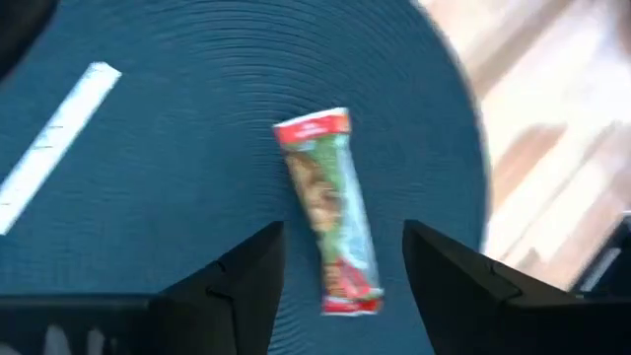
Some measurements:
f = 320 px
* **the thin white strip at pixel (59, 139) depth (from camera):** 156 mm.
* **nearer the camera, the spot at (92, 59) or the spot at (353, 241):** The spot at (92, 59).
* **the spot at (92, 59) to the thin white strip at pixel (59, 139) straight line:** 43 mm.
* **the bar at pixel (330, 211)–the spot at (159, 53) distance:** 127 mm.
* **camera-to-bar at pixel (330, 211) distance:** 191 mm.
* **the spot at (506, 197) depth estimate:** 272 mm.
